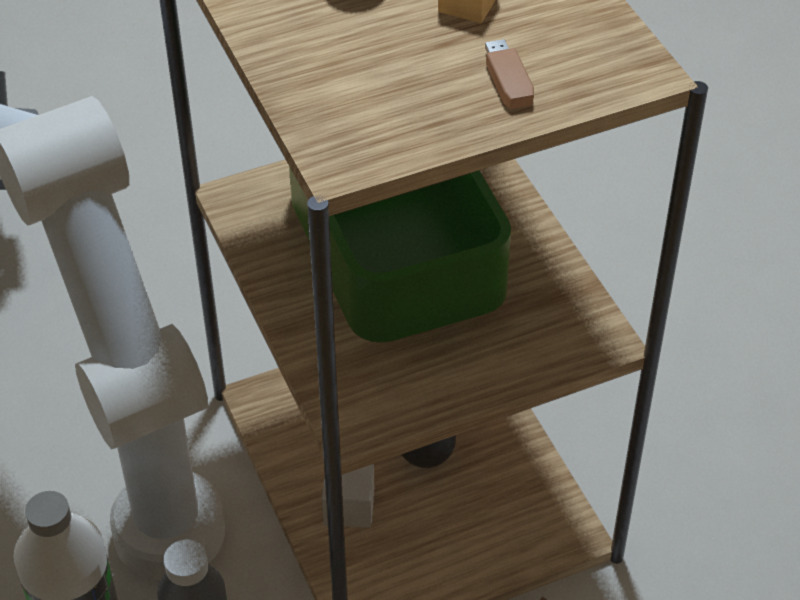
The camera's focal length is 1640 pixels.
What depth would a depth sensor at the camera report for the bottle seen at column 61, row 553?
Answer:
115 cm
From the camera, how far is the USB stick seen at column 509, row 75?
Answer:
94 cm
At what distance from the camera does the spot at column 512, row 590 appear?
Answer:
129 cm
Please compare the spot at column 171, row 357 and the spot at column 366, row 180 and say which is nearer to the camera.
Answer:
the spot at column 366, row 180
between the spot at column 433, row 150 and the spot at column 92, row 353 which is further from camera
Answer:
the spot at column 92, row 353
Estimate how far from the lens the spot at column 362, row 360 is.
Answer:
113 cm
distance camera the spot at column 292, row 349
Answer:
113 cm
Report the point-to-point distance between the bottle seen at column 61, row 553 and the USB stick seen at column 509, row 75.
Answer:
48 cm
